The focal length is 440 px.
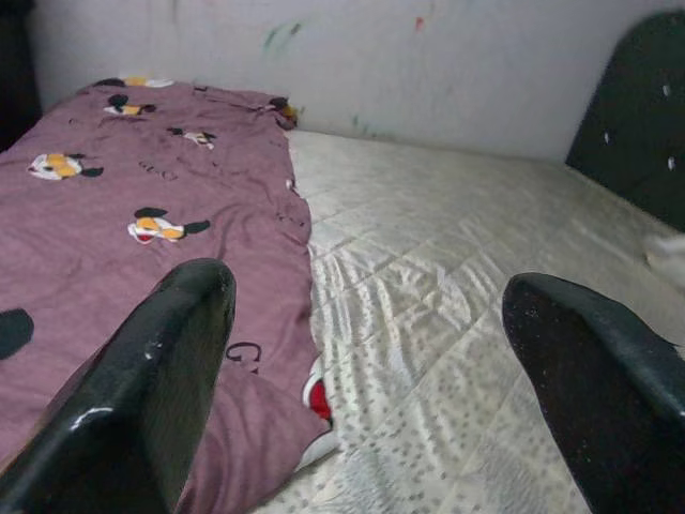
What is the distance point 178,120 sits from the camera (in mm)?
1182

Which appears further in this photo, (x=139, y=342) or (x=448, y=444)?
(x=448, y=444)

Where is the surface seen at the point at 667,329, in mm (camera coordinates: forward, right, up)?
(792, 586, -136)

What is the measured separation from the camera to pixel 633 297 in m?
0.873

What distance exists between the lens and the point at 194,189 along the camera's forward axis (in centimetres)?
89.2

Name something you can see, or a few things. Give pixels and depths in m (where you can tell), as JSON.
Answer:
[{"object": "mauve cartoon-mouse-print blanket", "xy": [128, 246], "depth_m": 0.686}, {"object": "pale wall", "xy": [353, 55]}]

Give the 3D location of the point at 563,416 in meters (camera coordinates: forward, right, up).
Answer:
(0.080, 0.040, -0.030)

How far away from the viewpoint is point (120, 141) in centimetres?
101.5

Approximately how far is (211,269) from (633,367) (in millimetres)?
78

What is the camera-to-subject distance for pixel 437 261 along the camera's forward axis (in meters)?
0.849

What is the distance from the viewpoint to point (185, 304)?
0.251ft

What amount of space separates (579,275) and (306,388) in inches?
27.10

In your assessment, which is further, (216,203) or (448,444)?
(216,203)

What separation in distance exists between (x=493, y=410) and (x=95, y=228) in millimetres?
666

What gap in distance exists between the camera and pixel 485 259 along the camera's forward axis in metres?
0.895

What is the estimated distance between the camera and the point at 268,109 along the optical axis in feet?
4.452

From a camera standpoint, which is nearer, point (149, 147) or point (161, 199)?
point (161, 199)

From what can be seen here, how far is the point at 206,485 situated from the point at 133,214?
55.7 centimetres
